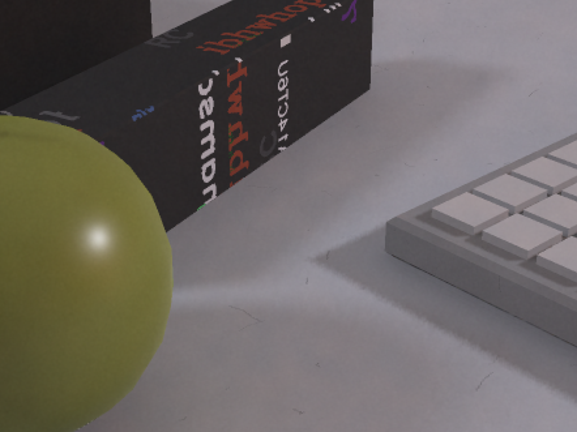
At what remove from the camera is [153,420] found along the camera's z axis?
0.27 metres

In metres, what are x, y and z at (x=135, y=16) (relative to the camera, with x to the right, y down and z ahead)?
(-0.069, -0.089, 0.501)

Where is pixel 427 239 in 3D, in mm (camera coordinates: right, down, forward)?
(41, 7, 329)

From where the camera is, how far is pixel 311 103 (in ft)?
1.39

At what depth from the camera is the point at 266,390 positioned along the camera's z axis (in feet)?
0.93

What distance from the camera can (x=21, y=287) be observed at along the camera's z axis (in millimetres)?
223

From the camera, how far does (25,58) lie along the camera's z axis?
41.5 cm

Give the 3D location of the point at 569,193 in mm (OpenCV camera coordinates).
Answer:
(86, -7, 345)

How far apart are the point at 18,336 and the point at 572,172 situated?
0.656 feet

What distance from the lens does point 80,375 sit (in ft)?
0.77

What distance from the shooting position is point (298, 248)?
1.145 ft

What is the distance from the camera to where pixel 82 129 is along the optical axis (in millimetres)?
320

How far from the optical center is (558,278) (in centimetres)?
30.6
